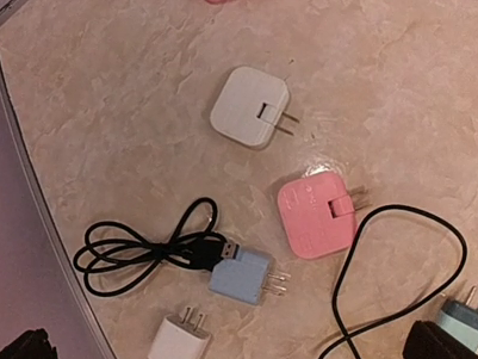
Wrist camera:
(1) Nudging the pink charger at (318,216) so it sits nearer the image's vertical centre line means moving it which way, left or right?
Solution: Left
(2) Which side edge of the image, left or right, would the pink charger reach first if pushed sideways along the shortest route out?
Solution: Right
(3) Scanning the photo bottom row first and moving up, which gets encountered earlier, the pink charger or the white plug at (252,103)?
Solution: The pink charger
